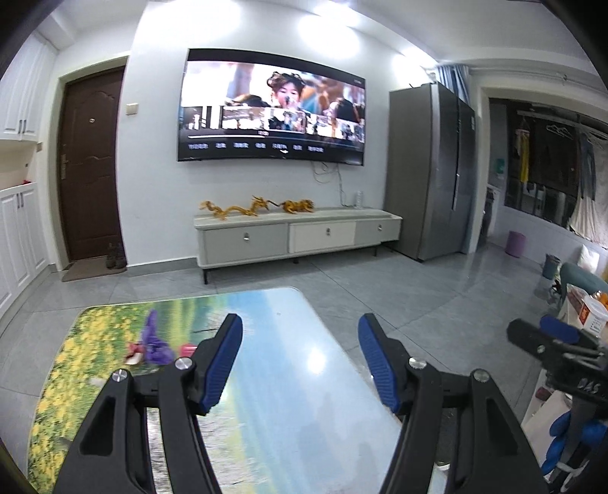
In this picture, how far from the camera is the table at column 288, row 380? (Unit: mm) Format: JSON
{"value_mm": 319}

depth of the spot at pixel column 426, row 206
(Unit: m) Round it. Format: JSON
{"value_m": 1.86}

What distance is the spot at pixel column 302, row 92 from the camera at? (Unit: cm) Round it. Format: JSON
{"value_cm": 150}

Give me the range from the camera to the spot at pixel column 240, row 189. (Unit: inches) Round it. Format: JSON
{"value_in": 65}

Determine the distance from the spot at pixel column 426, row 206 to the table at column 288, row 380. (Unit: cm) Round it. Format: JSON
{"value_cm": 202}

